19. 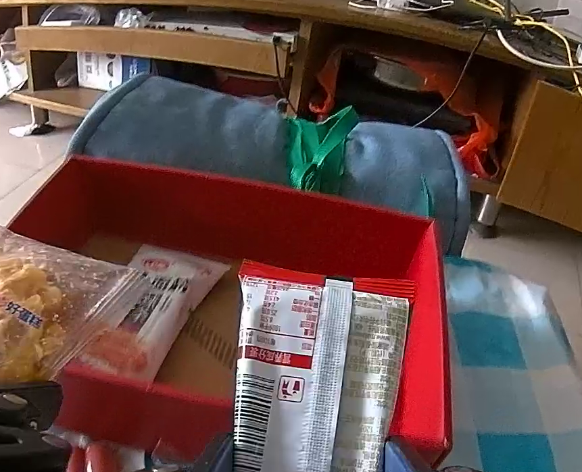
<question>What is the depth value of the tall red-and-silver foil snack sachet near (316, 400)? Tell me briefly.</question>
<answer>That's 5.3 in.</answer>
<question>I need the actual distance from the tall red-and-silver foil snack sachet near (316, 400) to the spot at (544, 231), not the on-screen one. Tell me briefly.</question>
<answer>About 40.9 in, straight-line.</answer>
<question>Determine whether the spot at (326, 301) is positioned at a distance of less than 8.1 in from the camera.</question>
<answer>Yep.</answer>
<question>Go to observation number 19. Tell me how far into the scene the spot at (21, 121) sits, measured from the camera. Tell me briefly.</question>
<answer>I'd estimate 49.2 in.</answer>
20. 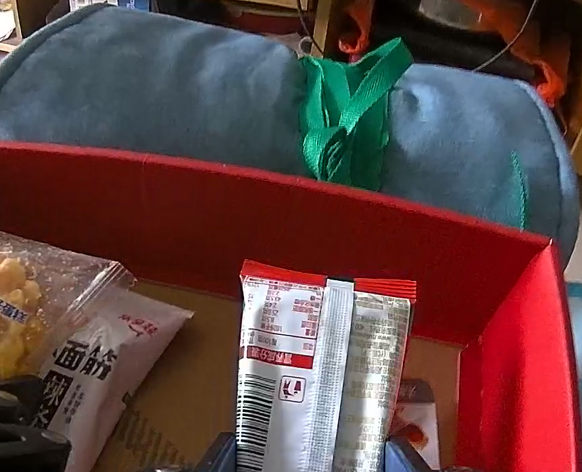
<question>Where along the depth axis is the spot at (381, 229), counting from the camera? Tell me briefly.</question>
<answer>7.6 in, roughly.</answer>
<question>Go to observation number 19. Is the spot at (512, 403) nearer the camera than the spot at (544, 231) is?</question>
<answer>Yep.</answer>
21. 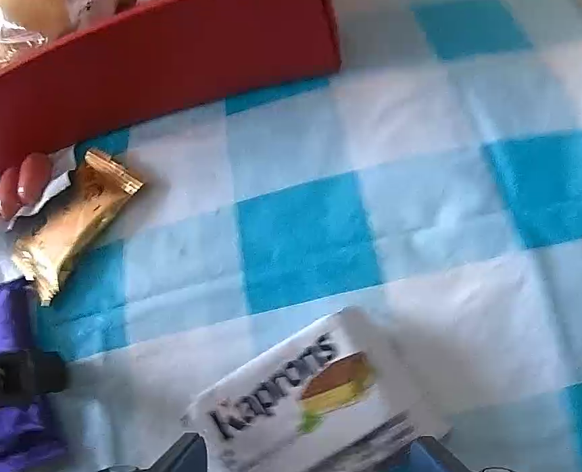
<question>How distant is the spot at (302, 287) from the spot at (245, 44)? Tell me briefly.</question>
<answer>Approximately 4.7 in.</answer>
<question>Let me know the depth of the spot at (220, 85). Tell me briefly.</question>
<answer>It's about 9.9 in away.</answer>
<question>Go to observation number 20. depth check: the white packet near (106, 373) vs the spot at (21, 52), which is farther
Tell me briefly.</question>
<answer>The spot at (21, 52) is further.</answer>
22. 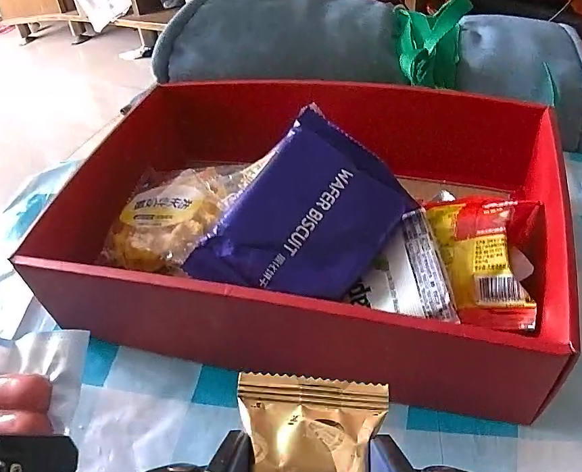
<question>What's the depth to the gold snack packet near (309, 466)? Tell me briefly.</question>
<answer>It's 4.9 in away.</answer>
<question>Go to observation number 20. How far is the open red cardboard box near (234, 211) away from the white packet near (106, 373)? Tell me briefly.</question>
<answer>I'd say 3.2 in.</answer>
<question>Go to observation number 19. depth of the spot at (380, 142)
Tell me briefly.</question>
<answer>Its depth is about 18.7 in.</answer>
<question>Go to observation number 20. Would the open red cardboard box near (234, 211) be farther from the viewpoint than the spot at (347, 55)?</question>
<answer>Nope.</answer>
